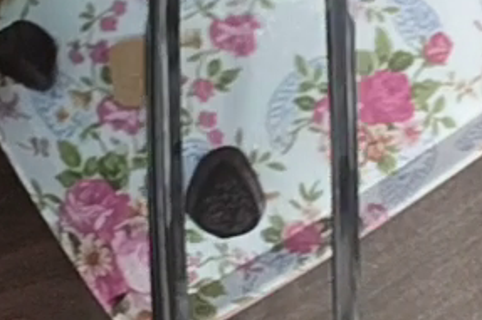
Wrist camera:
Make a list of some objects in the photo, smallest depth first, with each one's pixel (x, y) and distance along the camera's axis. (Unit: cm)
dark chocolate piece: [224, 193]; 20.2 cm
brown caramel chocolate piece: [126, 57]; 20.6 cm

